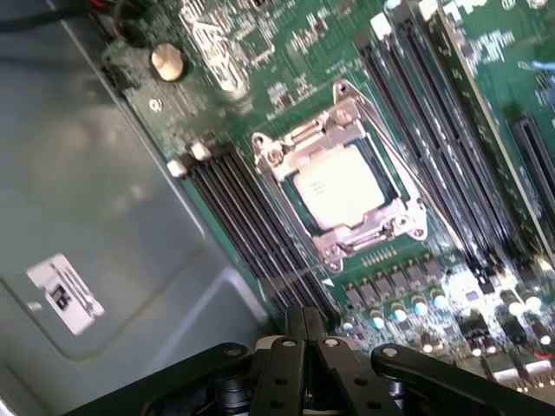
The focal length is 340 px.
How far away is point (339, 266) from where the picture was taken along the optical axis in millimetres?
222

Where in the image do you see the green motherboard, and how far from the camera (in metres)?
(261,52), 0.189 metres

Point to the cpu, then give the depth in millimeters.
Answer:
(340, 185), 197 millimeters

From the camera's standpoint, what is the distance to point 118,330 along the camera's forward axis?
0.481 ft

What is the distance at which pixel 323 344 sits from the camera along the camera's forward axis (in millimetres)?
107

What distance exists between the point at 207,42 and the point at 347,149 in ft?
0.330

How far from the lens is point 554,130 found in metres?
0.170

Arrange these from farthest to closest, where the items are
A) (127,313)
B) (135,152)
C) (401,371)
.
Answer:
1. (135,152)
2. (127,313)
3. (401,371)

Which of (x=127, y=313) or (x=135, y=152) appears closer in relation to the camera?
(x=127, y=313)

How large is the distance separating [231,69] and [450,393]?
0.183 meters

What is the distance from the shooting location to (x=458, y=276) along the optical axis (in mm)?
208

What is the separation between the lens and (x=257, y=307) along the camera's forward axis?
249mm

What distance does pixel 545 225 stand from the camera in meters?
0.185

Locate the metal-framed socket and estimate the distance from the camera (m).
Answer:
(279,164), 0.202 m

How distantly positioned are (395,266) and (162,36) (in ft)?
0.649

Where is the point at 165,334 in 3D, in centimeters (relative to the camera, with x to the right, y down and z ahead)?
(-5.5, 6.1, 16.7)

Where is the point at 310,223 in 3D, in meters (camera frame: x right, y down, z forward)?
(0.021, 0.007, 0.214)

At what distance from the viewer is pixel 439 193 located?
19.1 centimetres

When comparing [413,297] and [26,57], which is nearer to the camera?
[26,57]

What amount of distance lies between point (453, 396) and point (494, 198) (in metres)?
0.139
